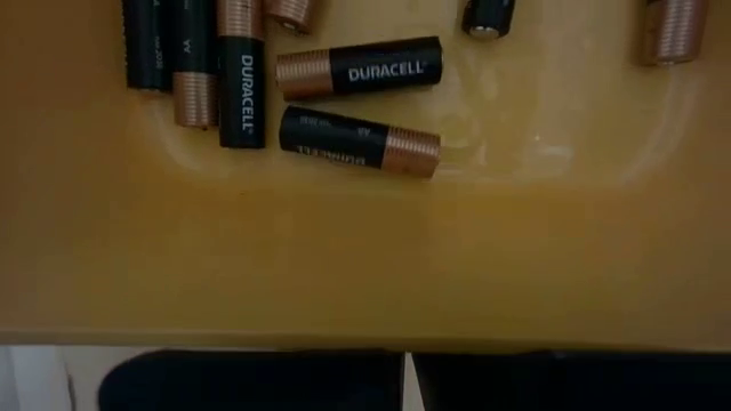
Depth to the battery at (392,64), please. I need it in centimeters.
10.8
Tell me the width of the battery at (392,64) in the real world. I need it in centimeters.
1.3
The battery at (392,64) length? I need it in centimeters.
4.9
